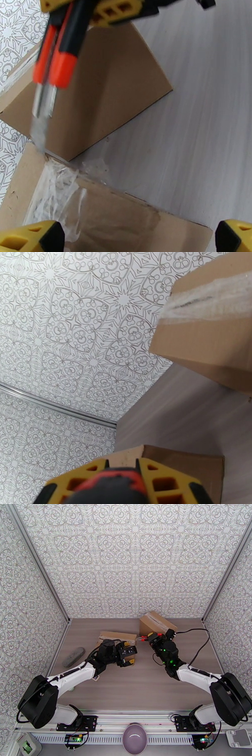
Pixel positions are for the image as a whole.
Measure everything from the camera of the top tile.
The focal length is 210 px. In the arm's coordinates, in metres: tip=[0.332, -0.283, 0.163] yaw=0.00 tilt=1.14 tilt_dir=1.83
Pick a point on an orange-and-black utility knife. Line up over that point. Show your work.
Orange-and-black utility knife: pixel (57, 62)
Spot straight below the gripper: (204, 243)
Error right in the image ≈ -0.025 m
Error up in the image ≈ 0.083 m
Image right, in the arm's axes = (cos(yaw), sin(yaw)) = (cos(0.00), sin(0.00)) = (1.000, 0.000)
Image up, in the arm's axes = (-sin(yaw), cos(yaw)) = (0.000, 1.000)
Move = error right × image right + error up × image up = -0.025 × (1.000, 0.000) + 0.083 × (0.000, 1.000) = (-0.025, 0.083) m
Target = tip + move = (0.332, -0.283) + (-0.025, 0.083) = (0.307, -0.200) m
Length of the move = √((-0.025)² + 0.083²) = 0.087 m
Lined up before the move (within 0.02 m)? 0.087 ≥ 0.02, so no
